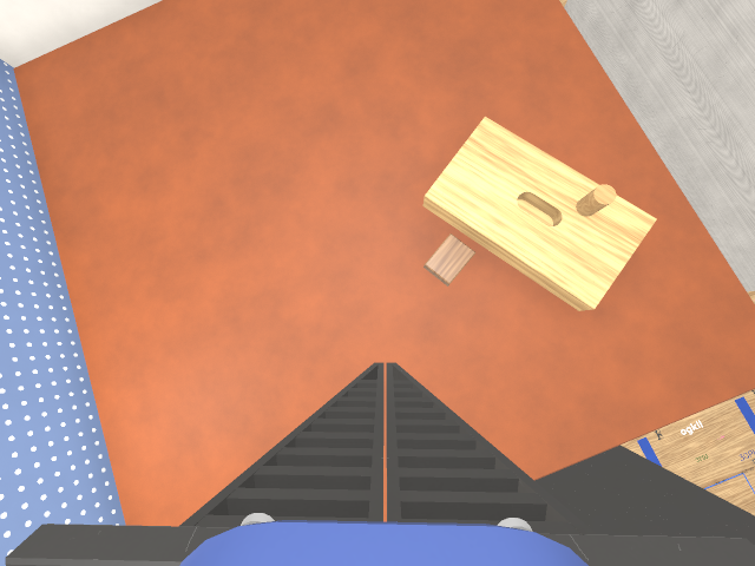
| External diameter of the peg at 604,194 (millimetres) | 20 |
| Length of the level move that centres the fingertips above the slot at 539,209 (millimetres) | 210 |
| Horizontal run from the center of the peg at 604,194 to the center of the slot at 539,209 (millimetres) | 48 |
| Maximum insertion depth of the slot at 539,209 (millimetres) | 21 |
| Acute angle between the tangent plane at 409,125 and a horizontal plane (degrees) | 0 |
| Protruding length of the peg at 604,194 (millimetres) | 33 |
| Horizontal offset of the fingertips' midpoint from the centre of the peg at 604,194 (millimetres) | 247 |
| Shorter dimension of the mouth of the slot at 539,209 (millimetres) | 22 |
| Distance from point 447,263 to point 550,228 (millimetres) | 112 |
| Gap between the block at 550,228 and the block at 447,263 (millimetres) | 14 |
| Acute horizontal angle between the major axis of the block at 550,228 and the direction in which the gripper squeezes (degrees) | 37 |
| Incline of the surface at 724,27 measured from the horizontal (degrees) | 90 |
